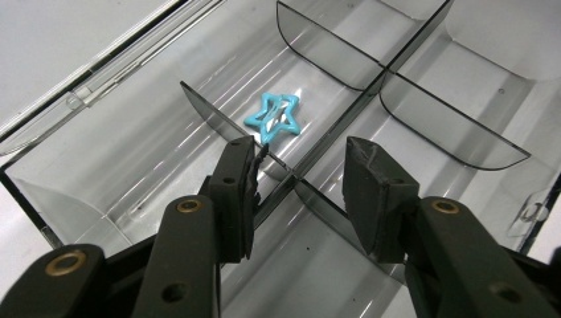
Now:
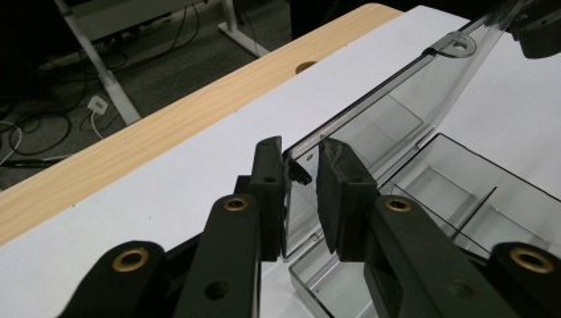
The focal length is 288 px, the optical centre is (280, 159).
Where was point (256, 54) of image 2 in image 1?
out of view
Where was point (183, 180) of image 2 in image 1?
out of view
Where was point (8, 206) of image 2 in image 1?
out of view
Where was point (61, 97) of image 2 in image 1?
out of view
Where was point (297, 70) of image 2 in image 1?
out of view
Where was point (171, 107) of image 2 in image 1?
out of view
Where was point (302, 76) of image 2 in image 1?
out of view
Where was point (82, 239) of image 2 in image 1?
out of view
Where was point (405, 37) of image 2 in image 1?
out of view
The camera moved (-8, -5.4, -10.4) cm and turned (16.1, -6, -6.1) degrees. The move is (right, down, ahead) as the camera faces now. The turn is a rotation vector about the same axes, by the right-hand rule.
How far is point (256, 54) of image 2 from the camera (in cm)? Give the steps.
Match in image 1: out of view, so can't triangulate
Depth by eye ≈ 158.2 cm
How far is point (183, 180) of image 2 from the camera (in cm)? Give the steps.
Match in image 1: out of view, so can't triangulate
Depth by eye ≈ 29.8 cm
